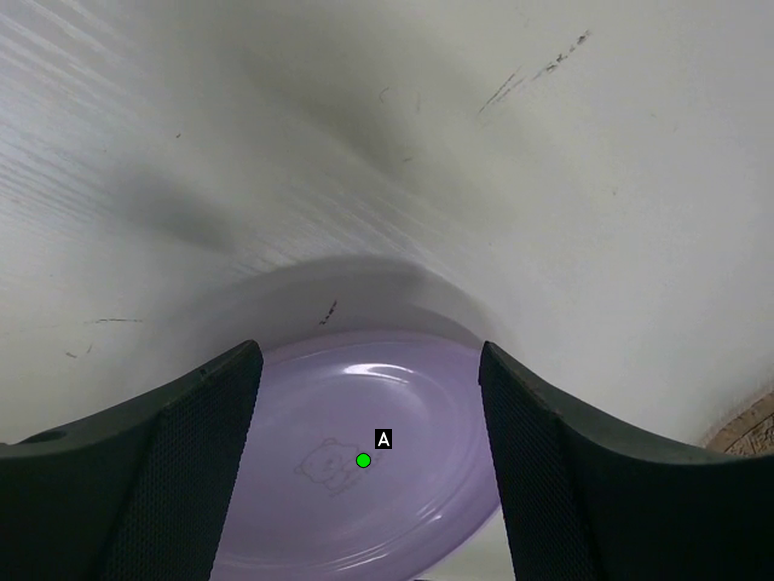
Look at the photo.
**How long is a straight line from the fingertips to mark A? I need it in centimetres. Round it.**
The Euclidean distance from the gripper fingertips to mark A is 11 cm.

